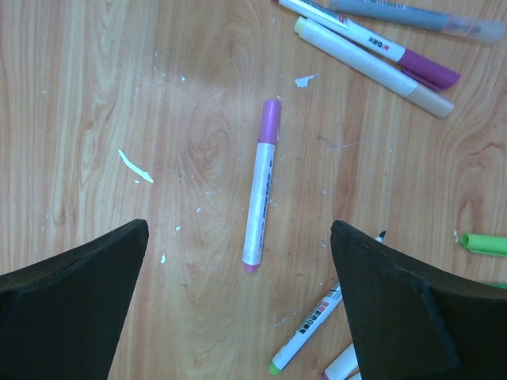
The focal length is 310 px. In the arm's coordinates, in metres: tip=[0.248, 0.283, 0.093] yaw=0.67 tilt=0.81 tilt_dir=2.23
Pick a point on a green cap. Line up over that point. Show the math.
Green cap: pixel (483, 245)
Where the gripper would land: (240, 208)
Error right in the image ≈ 0.174 m
Error up in the image ≈ -0.024 m
Image right, in the arm's axes = (cos(yaw), sin(yaw)) = (cos(0.67), sin(0.67)) = (0.784, 0.621)
Image up, in the arm's axes = (-sin(yaw), cos(yaw)) = (-0.621, 0.784)
Move = error right × image right + error up × image up = 0.174 × (0.784, 0.621) + (-0.024) × (-0.621, 0.784) = (0.151, 0.089) m
Goal = tip + move = (0.248, 0.283) + (0.151, 0.089) = (0.399, 0.372) m
Distance to move = √(0.151² + 0.089²) = 0.175 m
Lined up already (within 0.02 m)? 0.175 ≥ 0.02, so no
